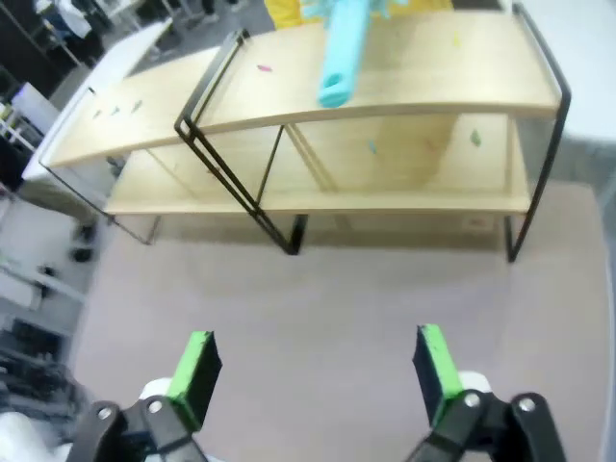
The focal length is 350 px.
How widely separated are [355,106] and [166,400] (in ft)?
0.977

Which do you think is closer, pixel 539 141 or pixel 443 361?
pixel 443 361

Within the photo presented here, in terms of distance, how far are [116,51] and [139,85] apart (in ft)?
6.339

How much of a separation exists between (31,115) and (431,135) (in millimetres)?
5133

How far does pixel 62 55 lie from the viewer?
4148 mm

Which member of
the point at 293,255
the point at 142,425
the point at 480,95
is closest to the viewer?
the point at 142,425

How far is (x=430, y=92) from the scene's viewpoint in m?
0.294

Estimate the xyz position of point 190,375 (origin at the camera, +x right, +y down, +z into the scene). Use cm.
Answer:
(-3.8, 4.4, 10.2)

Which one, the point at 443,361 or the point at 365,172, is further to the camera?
the point at 365,172

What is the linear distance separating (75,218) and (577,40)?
2999mm

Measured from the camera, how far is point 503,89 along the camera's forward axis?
0.888 ft

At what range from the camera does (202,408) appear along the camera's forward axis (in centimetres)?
10.3

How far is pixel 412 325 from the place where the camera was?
53.1cm

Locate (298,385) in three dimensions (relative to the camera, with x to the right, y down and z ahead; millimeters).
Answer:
(-16, 247, 550)

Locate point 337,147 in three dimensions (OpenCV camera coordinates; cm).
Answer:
(4.6, -14.4, 54.0)

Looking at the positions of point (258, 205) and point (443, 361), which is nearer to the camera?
point (443, 361)

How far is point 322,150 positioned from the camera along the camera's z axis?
548 mm

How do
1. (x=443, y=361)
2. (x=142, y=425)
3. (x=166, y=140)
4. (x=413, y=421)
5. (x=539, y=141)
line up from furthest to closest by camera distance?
(x=539, y=141), (x=413, y=421), (x=166, y=140), (x=443, y=361), (x=142, y=425)

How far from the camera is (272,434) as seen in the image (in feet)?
1.725

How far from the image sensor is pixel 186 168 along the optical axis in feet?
2.124

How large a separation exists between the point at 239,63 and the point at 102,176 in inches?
93.84

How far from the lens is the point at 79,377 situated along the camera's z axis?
72.2 cm

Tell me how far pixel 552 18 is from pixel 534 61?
847 mm
